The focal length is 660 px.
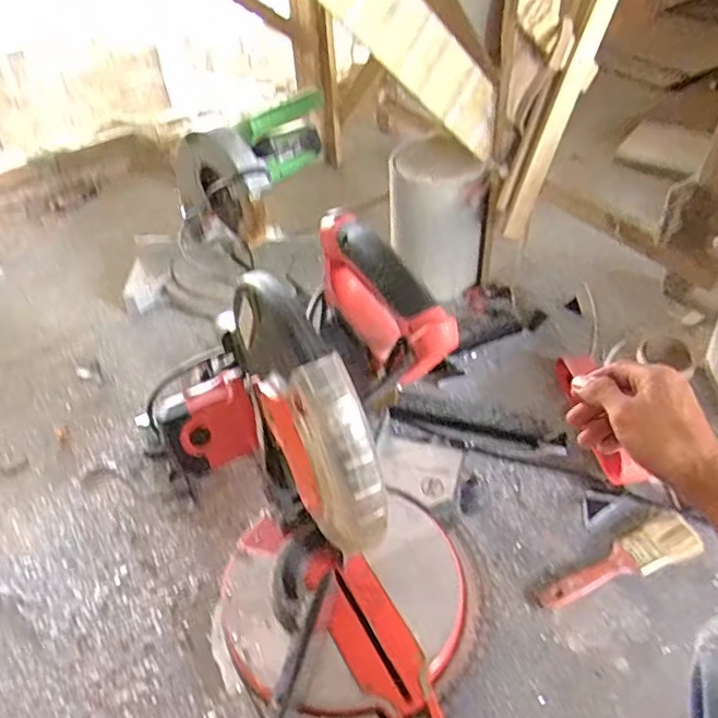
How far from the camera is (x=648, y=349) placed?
105.3 centimetres

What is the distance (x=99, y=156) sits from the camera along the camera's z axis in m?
1.426

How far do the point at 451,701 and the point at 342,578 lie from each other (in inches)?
6.51

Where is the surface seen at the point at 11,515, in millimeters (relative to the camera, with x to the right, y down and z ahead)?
(-469, 212, 897)

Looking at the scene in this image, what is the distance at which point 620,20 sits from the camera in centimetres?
210.7

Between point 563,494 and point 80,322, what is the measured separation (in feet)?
2.733

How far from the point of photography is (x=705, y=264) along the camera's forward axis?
1095mm

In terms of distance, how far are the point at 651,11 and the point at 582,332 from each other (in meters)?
1.551

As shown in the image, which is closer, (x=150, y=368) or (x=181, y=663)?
(x=181, y=663)

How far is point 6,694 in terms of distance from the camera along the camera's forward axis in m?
0.733

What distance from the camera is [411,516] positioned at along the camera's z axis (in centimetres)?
78.8

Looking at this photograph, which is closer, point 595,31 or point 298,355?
point 298,355

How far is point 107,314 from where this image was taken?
1.156 metres

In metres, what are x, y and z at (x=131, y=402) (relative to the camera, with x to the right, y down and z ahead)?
(-0.353, 0.067, 1.031)

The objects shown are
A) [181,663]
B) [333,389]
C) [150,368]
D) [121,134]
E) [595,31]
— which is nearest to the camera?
[333,389]

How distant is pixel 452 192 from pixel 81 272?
699 mm

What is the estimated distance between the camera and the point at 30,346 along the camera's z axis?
110.7cm

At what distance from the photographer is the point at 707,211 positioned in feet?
3.371

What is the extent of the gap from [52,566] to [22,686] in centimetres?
14.5

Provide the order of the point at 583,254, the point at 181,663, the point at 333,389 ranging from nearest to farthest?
1. the point at 333,389
2. the point at 181,663
3. the point at 583,254

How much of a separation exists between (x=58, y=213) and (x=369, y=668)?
3.807ft

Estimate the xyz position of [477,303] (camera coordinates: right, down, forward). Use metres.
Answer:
(0.206, -0.096, 1.156)

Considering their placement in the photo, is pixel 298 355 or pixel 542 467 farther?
pixel 542 467
